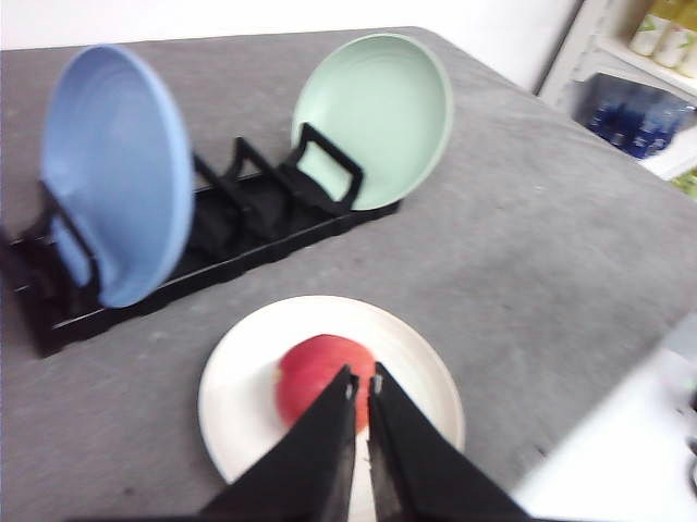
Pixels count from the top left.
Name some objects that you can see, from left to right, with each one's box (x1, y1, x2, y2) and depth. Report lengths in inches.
black dish rack: [0, 123, 401, 357], 20.3 in
blue plate: [41, 45, 194, 308], 16.3 in
white plate: [198, 296, 465, 522], 14.5 in
red apple: [276, 334, 375, 433], 13.6 in
light green plate: [292, 34, 453, 210], 23.0 in
white shelf: [574, 36, 697, 102], 61.0 in
bottle with yellow label: [629, 0, 685, 57], 59.0 in

